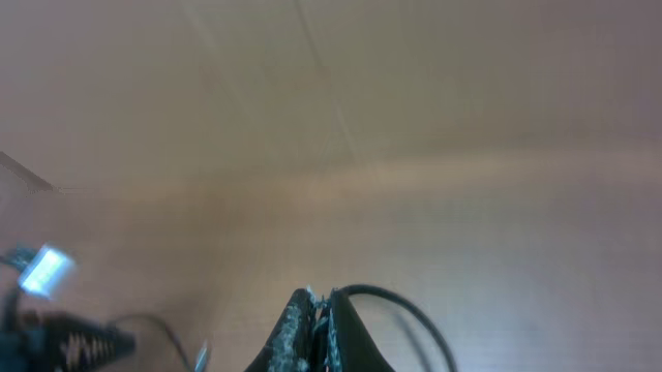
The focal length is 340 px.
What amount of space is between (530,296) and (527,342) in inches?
2.06

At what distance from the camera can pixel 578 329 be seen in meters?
0.344

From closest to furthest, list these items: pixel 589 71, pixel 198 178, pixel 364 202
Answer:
pixel 589 71, pixel 364 202, pixel 198 178

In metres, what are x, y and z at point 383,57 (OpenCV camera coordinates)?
(0.069, -0.158, 0.417)

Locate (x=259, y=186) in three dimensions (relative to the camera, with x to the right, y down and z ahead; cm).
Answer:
(-13.5, 0.5, 66.0)

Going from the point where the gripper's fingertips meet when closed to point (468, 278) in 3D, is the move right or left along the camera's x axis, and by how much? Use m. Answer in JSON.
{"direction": "right", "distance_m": 0.174}

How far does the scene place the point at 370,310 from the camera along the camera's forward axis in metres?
0.429

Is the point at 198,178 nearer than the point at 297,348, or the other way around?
the point at 297,348

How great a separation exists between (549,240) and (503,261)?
63mm

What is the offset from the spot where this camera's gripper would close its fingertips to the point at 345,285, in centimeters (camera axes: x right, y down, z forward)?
(2.5, 10.5, 36.8)

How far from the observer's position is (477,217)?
0.464 m

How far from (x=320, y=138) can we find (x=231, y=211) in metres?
0.232

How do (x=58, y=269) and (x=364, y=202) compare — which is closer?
(x=58, y=269)

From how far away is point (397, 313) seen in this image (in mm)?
415

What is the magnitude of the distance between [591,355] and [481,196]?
0.721ft

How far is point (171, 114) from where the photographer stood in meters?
0.565

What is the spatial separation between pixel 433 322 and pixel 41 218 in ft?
3.249

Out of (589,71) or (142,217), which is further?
(142,217)

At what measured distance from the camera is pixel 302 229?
551mm

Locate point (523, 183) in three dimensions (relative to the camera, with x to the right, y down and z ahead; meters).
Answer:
(0.278, -0.001, 0.473)

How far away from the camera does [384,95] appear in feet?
1.506

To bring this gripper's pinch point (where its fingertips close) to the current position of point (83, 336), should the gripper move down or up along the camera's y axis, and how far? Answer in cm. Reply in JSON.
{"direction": "down", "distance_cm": 10.9}

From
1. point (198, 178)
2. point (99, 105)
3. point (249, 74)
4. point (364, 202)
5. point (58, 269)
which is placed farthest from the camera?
point (198, 178)

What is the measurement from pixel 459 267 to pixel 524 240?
0.088 metres

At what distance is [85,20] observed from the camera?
1.502 feet

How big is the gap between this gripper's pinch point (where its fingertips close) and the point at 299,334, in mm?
29

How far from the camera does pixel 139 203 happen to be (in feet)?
2.500
